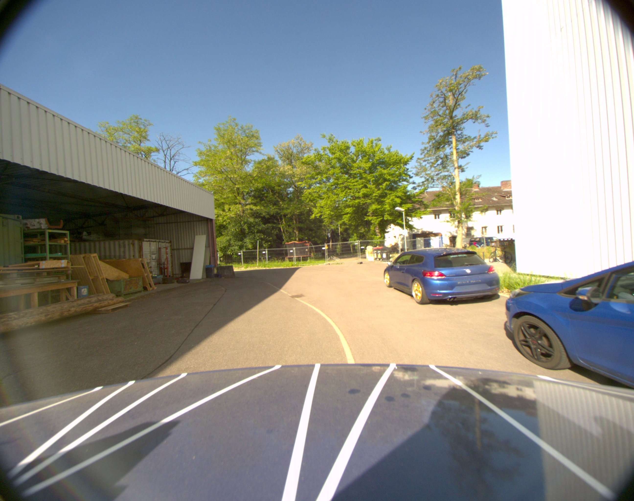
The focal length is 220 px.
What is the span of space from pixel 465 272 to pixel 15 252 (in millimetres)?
12348

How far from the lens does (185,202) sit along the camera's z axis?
12.0 m

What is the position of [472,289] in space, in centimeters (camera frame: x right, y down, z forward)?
(349, 82, 505)

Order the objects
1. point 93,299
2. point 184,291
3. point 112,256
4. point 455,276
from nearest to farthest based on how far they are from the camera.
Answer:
point 455,276, point 93,299, point 184,291, point 112,256

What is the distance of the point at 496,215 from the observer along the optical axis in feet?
130

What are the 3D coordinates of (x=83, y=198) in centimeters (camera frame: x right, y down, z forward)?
(-1276, -297, 1209)

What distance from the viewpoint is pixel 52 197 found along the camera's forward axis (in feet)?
37.2

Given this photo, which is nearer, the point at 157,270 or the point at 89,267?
the point at 89,267

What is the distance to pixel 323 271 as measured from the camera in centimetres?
1464

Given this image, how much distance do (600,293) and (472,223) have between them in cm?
4579

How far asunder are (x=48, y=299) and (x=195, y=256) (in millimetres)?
7555

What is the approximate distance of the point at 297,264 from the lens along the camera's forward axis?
23.0 m

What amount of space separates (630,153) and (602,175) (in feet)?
2.02

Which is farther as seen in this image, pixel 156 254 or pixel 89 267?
pixel 156 254

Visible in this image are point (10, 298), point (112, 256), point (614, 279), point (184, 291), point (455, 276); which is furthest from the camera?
point (112, 256)

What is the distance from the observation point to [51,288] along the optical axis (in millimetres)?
6316

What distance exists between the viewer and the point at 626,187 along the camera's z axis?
5131mm

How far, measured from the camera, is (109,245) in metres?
12.5

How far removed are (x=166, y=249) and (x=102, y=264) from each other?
4.48m

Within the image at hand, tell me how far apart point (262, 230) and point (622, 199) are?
25654 millimetres

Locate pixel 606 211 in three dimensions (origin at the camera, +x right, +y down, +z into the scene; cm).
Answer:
(709, -101, 548)

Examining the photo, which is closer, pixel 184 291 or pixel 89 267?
pixel 89 267

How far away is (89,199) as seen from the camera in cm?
1241
